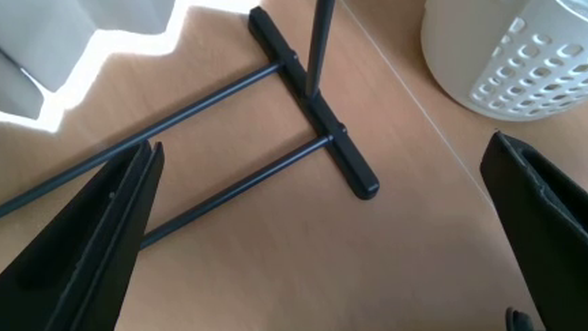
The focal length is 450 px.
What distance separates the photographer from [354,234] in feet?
2.447

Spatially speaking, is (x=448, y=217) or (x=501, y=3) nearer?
(x=501, y=3)

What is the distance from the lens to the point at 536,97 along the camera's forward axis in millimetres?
670

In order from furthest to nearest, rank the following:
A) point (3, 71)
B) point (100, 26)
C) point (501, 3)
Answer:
1. point (100, 26)
2. point (3, 71)
3. point (501, 3)

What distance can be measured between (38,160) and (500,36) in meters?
0.754

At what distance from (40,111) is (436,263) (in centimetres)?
72.5

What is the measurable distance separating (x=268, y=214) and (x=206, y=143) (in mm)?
168

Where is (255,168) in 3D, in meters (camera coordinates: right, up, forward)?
(-0.069, -0.005, 0.774)

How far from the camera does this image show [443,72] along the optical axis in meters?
0.777

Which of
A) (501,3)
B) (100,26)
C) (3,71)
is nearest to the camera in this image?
(501,3)

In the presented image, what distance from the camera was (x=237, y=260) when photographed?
2.394 ft

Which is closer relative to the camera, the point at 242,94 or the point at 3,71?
the point at 3,71

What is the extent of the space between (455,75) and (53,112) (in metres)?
0.702

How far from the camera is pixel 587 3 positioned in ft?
2.036

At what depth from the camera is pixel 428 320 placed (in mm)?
706

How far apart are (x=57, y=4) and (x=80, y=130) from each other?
0.217 metres

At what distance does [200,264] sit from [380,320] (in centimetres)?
30.2

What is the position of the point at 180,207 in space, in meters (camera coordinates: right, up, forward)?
(-0.193, -0.071, 0.750)

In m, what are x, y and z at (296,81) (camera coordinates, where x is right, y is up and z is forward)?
(0.001, 0.149, 0.794)

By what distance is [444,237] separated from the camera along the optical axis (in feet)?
2.452

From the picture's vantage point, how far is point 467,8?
0.609m

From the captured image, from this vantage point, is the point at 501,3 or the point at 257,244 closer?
the point at 501,3

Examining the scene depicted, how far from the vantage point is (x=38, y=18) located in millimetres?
650
